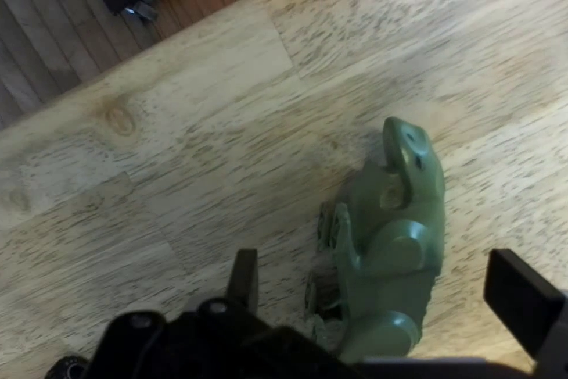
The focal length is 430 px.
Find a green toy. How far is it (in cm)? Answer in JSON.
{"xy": [382, 225], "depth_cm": 19.0}
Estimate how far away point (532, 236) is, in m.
0.234
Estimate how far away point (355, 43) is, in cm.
20.5
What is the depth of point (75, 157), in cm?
21.4
